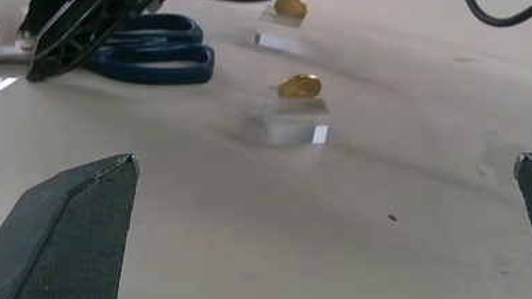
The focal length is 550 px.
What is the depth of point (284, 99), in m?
0.282
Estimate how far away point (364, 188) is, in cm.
25.6
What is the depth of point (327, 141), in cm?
28.5
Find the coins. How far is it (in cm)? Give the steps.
Position in the image: (299, 85)
Endpoints: (279, 86), (321, 86)
Size in the image = 321 - 279 = 42 px
Actual size ≈ 2.2 cm
Distance = focal length · actual size / size in the image = 550 · 2.2 / 42 = 28.8 cm
